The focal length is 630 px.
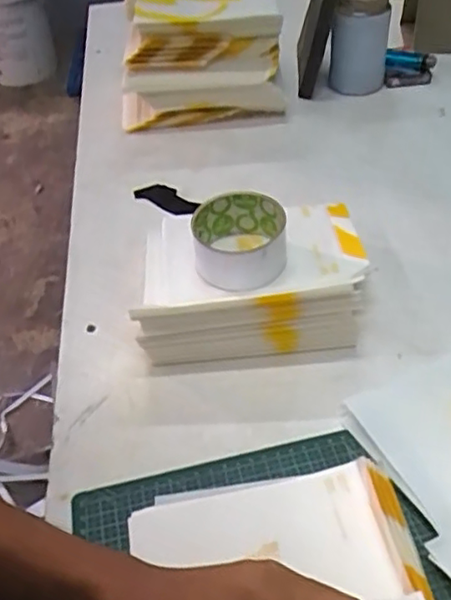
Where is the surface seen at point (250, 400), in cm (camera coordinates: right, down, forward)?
(2.0, 7.9, 50.2)

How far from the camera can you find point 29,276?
190.6 cm

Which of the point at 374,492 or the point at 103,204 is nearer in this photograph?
the point at 374,492

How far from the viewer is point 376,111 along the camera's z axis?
0.870 meters

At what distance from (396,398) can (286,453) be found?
9.7 cm

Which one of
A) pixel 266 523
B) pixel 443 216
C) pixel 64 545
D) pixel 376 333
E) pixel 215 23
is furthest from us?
pixel 215 23

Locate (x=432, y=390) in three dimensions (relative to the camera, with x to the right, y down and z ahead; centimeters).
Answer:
(16.0, 6.9, 49.1)

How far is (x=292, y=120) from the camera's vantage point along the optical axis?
856mm

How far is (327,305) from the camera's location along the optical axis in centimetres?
49.9

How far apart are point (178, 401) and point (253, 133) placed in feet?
1.508

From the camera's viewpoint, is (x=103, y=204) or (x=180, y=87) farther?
(x=180, y=87)

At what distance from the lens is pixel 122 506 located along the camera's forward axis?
0.444 meters

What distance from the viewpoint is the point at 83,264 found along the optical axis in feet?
2.143

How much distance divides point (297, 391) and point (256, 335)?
0.055 metres

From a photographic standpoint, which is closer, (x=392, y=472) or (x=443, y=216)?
(x=392, y=472)

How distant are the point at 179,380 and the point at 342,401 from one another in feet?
0.437

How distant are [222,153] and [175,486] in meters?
0.458

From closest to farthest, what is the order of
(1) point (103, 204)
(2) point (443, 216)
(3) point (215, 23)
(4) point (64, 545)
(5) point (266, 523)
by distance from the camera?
1. (4) point (64, 545)
2. (5) point (266, 523)
3. (2) point (443, 216)
4. (1) point (103, 204)
5. (3) point (215, 23)

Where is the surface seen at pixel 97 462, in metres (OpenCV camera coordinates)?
(-0.095, 0.121, 0.475)

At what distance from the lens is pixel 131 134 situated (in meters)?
0.881

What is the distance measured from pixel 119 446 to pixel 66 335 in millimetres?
140

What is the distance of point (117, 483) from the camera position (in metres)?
0.456

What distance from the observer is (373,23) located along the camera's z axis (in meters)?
0.949
